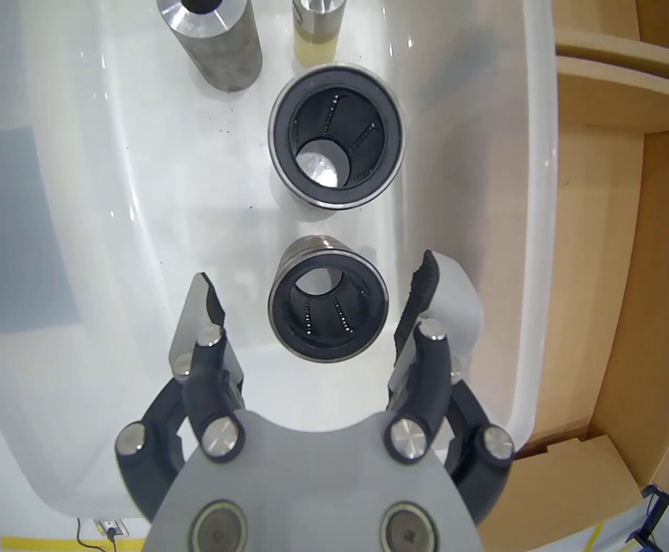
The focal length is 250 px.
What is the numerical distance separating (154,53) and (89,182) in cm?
8.6

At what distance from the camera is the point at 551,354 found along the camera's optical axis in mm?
208

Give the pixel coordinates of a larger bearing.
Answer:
(337, 135)

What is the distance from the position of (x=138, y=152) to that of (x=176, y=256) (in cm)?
6.7

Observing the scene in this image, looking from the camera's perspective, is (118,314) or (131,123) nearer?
(131,123)

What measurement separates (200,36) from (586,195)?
270mm

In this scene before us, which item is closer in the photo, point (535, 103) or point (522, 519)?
point (535, 103)

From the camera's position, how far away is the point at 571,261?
19.1 cm

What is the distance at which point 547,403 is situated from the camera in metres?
0.221

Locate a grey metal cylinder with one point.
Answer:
(222,45)

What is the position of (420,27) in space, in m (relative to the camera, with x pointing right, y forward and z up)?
(0.047, 0.115, 0.118)

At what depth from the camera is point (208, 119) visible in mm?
148

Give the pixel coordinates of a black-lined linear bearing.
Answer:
(328, 312)

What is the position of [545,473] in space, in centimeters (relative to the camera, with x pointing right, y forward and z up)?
(20.1, 20.7, -18.9)

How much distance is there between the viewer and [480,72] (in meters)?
0.083

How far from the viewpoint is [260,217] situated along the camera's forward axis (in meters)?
0.163

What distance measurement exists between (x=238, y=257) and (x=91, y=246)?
0.092 m

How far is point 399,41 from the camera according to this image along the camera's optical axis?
0.448 feet

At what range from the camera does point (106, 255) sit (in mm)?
157

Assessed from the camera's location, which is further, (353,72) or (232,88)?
(232,88)
